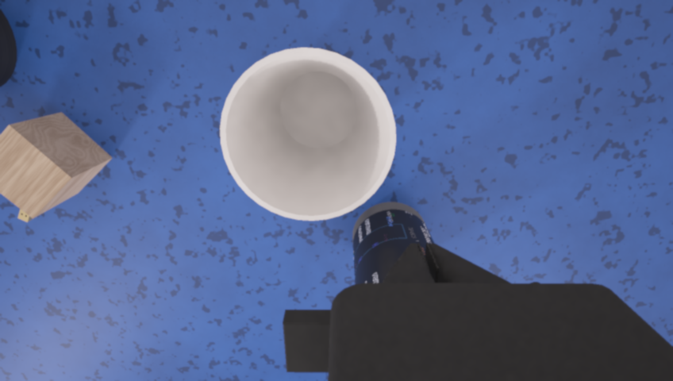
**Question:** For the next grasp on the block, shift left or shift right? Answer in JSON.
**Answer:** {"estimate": "left"}

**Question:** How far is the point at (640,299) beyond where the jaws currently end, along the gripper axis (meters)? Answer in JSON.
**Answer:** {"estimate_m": 0.158}

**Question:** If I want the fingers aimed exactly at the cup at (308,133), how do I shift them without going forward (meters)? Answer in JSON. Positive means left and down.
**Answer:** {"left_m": 0.058, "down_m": -0.011}

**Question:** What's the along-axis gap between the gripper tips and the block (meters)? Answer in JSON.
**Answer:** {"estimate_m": 0.110}

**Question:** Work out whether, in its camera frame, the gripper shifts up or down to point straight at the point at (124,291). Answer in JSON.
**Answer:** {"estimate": "down"}

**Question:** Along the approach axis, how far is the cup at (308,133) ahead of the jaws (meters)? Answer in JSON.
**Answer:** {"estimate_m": 0.155}

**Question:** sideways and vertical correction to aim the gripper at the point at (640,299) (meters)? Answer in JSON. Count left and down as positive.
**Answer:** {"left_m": -0.250, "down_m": 0.147}

